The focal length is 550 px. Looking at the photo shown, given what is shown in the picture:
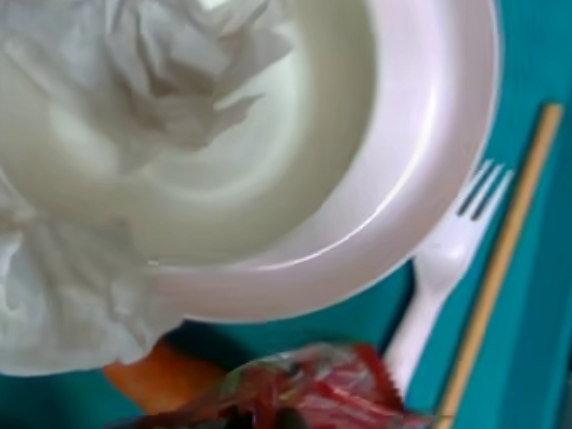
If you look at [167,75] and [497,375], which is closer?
[167,75]

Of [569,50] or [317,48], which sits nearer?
[317,48]

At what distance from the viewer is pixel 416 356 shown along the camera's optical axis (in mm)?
221

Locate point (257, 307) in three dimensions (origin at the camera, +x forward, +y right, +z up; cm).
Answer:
(20.2, -1.0, -3.4)

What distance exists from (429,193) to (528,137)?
2.16 inches

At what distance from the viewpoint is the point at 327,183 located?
7.29 inches

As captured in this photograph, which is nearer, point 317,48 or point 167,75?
point 167,75

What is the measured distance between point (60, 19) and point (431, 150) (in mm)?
137

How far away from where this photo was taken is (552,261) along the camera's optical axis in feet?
0.76

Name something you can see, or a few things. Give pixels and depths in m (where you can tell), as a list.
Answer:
- fork (446, 268): 0.223 m
- plate (421, 114): 0.216 m
- red wrapper (310, 402)

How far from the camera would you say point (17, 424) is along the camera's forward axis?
20.7 cm

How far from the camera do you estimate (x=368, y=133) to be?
172 millimetres

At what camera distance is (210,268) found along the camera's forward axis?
0.662ft

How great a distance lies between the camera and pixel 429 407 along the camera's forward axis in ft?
0.77

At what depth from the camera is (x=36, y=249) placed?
0.442ft

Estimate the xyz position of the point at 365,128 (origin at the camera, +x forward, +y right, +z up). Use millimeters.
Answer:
(173, 24, 26)

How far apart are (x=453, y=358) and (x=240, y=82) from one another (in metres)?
0.15

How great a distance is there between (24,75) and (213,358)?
0.12 meters
